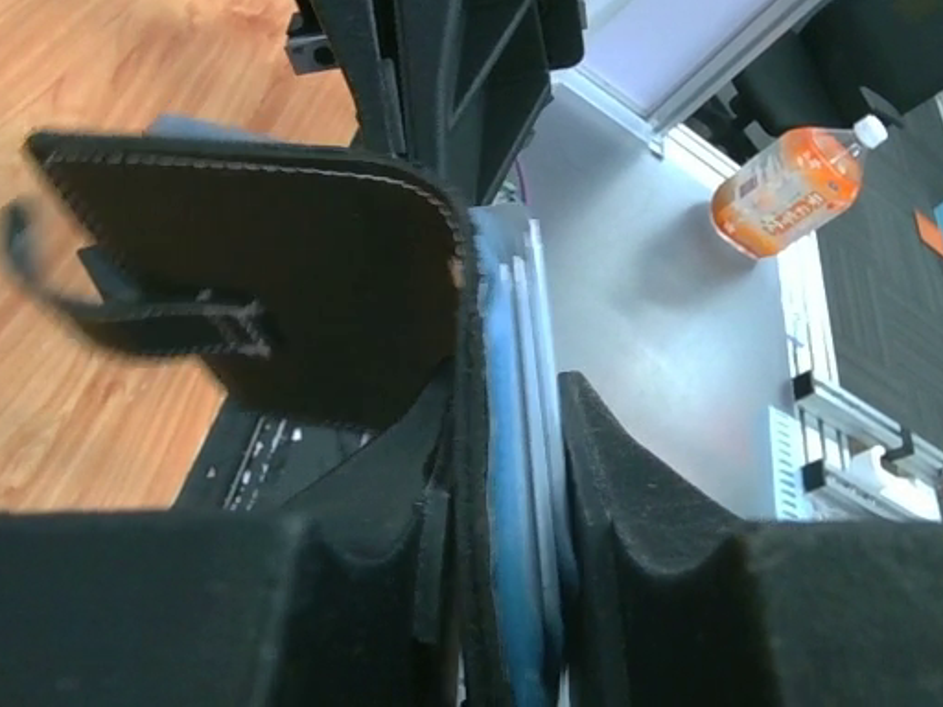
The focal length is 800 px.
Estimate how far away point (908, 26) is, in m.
2.414
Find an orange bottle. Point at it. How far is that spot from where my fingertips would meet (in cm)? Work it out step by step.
Where the fingertips would meet: pixel (520, 372), depth ~ 14.9 cm
Orange bottle: pixel (794, 186), depth ~ 85.3 cm
Ahead = object depth - fingertip depth = 85.3 - 14.9 = 70.4 cm
Right of the fingertips ~ 29.1 cm
Down from the fingertips ~ -11.1 cm
Total distance = sqrt(ahead**2 + right**2 + down**2) = sqrt(70.4**2 + 29.1**2 + (-11.1)**2) = 77.0 cm
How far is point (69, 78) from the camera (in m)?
0.524
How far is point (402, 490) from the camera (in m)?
0.084
